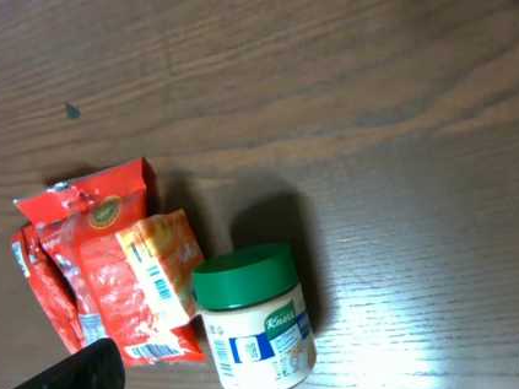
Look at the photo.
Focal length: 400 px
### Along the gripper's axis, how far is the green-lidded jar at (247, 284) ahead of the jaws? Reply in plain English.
Roughly 12.3 centimetres.

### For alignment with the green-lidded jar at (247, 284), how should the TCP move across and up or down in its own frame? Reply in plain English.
Shift 3.9 centimetres left and 5.9 centimetres down.

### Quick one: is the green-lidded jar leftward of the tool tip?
Yes

